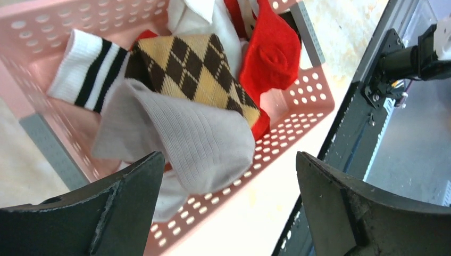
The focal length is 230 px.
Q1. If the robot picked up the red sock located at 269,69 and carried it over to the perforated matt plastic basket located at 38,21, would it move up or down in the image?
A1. up

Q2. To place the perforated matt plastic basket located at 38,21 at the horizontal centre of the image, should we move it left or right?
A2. right

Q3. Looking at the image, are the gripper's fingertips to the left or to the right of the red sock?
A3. left

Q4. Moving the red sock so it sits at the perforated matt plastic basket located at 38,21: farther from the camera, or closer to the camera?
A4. closer

